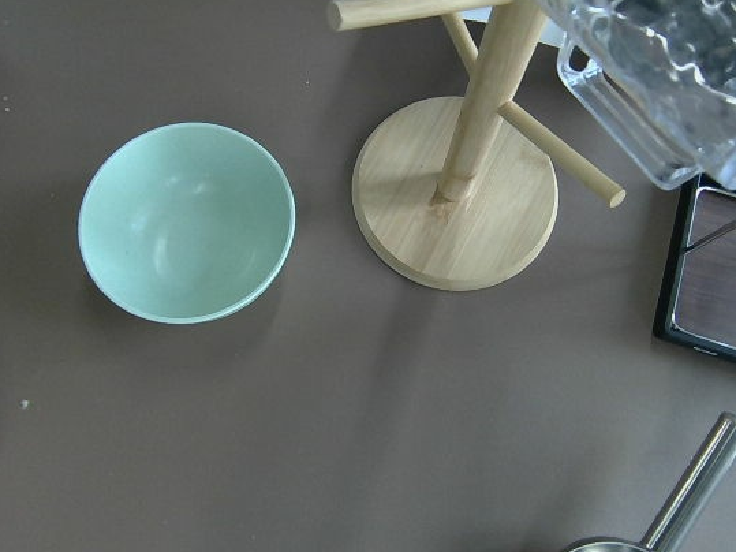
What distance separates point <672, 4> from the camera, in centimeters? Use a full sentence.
In camera coordinates, point <672, 4> has a depth of 17.7 cm.
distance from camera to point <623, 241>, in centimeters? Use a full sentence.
The camera is separated from point <623, 241> by 45.9 cm.
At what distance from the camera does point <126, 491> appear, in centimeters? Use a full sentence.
The distance between the lens and point <126, 491> is 40.3 cm.
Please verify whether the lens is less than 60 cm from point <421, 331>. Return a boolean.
True
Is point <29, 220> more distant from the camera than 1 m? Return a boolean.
False
